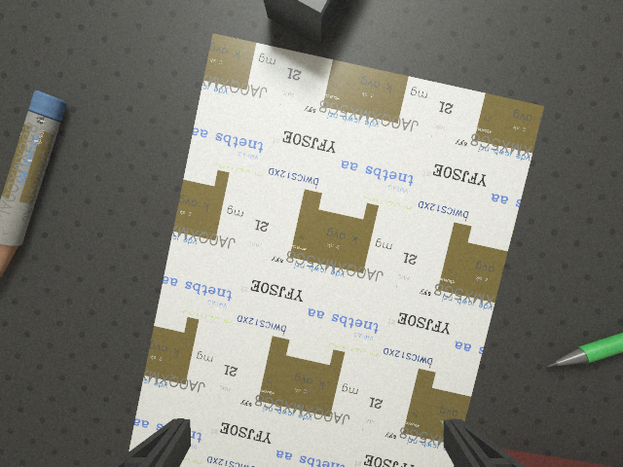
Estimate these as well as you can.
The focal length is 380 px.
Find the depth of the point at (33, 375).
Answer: 249 mm
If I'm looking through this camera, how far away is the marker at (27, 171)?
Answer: 226 mm
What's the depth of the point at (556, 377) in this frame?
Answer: 243 mm
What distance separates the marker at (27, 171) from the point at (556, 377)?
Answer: 352 mm
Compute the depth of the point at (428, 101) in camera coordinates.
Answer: 235 mm
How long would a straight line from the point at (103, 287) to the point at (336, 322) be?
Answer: 152 mm
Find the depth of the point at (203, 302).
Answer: 244 mm
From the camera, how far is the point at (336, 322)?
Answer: 244 mm
